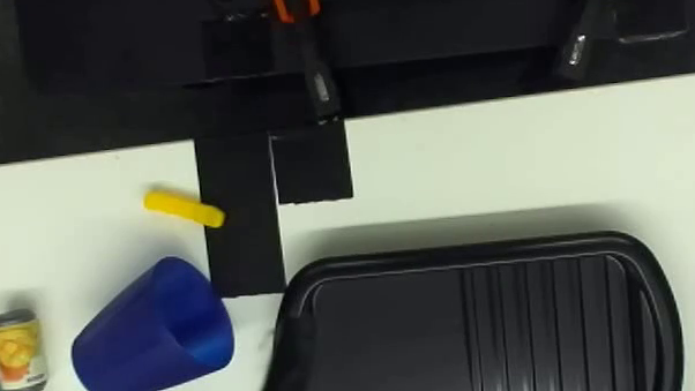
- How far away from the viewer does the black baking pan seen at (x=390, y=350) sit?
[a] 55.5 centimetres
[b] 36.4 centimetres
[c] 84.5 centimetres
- [a]
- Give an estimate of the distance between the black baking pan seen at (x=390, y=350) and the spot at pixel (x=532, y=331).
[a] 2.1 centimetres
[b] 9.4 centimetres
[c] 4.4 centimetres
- [b]
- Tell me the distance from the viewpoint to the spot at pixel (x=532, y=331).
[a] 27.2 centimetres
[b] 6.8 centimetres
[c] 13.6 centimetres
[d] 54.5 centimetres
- [d]
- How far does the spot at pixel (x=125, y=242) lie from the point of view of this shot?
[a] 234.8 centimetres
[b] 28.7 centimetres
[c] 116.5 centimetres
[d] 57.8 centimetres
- [d]
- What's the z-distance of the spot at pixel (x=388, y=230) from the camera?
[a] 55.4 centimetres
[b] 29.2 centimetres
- [a]
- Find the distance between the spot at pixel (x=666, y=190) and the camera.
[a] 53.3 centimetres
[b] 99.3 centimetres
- [a]
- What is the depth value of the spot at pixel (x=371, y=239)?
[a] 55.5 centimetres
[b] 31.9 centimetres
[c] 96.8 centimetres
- [a]
